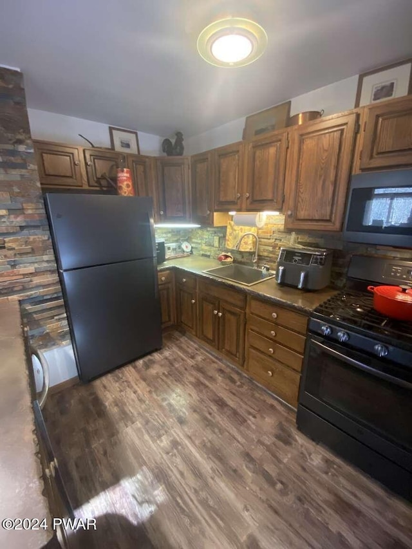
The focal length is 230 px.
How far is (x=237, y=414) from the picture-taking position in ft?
5.82

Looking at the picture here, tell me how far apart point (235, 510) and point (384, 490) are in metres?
0.87

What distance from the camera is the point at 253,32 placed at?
1.04 m

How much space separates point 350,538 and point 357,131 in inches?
87.4

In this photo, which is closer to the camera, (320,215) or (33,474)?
(33,474)

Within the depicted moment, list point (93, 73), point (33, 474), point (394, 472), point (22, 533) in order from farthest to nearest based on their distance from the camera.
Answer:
point (93, 73) > point (394, 472) > point (33, 474) > point (22, 533)

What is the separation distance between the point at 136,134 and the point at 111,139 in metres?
0.33

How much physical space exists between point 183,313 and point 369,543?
213 cm

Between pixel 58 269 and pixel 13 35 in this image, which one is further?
pixel 58 269

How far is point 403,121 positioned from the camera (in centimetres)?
124

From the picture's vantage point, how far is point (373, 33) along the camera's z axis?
123 centimetres

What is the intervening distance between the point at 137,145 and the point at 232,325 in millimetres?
2363

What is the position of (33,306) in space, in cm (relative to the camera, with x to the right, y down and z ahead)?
(-138, 25, 181)

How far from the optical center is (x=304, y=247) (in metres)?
1.91

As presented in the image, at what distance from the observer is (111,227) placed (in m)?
1.91

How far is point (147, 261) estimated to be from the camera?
218 cm

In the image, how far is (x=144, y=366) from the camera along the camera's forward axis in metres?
2.30

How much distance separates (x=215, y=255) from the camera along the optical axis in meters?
2.94

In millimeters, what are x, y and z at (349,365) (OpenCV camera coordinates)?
(821, 522, 1288)

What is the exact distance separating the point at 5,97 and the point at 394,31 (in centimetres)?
239

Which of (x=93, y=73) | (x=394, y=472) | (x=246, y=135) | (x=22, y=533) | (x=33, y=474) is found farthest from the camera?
(x=246, y=135)

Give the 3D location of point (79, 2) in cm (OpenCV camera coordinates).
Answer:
(-58, -124, 103)
